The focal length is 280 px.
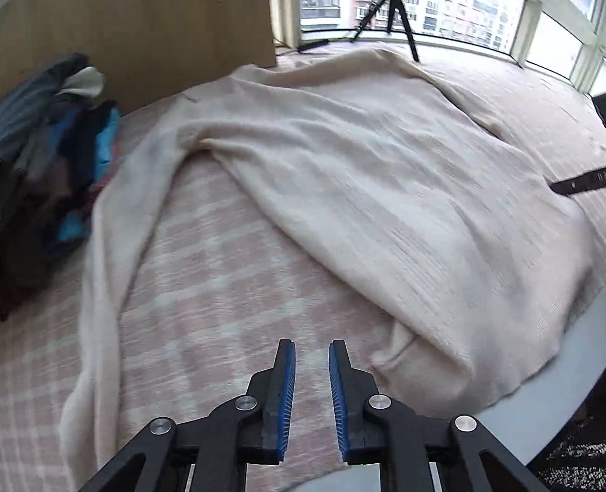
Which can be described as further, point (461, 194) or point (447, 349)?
point (461, 194)

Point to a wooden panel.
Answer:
(133,25)

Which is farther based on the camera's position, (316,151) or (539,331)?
(316,151)

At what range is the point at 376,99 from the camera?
1.226 ft

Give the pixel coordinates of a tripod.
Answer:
[389, 12]

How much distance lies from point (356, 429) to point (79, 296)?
0.280m

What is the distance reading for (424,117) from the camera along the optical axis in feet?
1.141

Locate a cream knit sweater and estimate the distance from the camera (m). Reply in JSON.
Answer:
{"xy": [384, 185], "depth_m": 0.265}

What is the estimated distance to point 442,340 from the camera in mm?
170

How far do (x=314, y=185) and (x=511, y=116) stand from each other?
45.4 centimetres

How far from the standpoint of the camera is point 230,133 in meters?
0.331

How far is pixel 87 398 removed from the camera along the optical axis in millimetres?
155

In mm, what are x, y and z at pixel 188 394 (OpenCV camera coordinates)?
(-81, 101, 164)

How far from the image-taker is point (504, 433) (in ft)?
0.429

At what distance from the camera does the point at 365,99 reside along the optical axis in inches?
14.76

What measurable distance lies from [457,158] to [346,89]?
21.1 centimetres

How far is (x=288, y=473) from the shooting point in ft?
0.437

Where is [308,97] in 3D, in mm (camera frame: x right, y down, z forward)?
(8, -223, 378)

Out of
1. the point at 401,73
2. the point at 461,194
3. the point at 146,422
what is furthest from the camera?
the point at 401,73

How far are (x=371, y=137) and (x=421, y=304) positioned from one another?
0.214m
